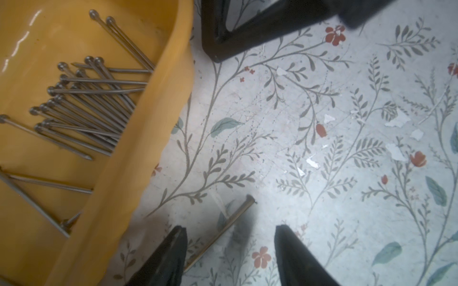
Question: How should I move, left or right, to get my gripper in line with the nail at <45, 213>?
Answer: Confirmed: left.

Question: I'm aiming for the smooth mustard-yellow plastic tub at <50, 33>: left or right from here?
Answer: Left, judging by the image.

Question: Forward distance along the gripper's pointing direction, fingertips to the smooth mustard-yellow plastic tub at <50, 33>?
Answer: Something like 90 mm.

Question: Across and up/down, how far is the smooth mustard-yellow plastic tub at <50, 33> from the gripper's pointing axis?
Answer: You'd move 143 mm left and 104 mm up.

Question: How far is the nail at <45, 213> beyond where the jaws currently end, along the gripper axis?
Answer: 18 mm ahead.

